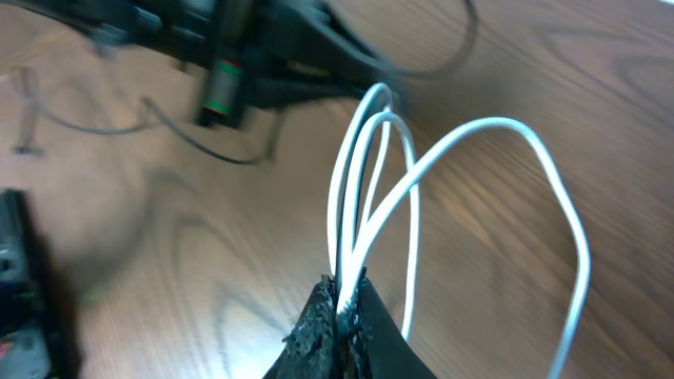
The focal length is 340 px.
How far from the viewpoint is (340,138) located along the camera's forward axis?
1.295ft

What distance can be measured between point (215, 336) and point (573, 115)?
41.4 cm

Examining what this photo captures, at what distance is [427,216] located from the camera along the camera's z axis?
1.078ft

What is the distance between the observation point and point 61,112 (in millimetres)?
552

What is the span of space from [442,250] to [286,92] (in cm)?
21.3

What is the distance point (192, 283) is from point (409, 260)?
22.4 cm

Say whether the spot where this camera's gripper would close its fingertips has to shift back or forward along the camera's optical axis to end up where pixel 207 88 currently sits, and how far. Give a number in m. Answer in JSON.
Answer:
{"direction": "forward", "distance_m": 0.067}

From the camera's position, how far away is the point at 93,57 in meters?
0.60

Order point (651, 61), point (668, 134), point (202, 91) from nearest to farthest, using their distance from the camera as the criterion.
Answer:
1. point (202, 91)
2. point (668, 134)
3. point (651, 61)

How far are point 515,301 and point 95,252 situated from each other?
0.45 metres

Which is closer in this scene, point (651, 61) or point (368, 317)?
point (368, 317)

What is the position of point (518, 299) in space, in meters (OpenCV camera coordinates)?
(0.152, 0.092, 0.278)

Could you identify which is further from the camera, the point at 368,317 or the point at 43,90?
the point at 43,90

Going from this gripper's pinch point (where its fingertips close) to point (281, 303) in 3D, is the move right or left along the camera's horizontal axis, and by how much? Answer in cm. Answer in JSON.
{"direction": "left", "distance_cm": 4.9}

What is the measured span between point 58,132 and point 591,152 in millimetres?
708

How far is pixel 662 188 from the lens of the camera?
0.29 m

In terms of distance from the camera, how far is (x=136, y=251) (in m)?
0.39

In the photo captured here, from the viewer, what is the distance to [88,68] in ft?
1.94

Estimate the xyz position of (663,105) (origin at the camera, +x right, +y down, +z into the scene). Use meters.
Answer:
(0.313, -0.078, 0.321)

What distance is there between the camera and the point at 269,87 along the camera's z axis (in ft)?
0.55

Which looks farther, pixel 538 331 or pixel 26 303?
pixel 26 303

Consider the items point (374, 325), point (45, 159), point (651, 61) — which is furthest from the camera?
point (45, 159)

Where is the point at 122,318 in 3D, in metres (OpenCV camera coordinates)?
(-0.223, 0.138, 0.358)

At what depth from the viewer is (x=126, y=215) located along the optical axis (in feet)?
1.38

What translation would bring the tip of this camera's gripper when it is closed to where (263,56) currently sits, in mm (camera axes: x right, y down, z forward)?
(-32, -95, 61)

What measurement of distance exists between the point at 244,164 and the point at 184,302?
165 mm

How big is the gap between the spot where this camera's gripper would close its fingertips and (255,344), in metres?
0.26
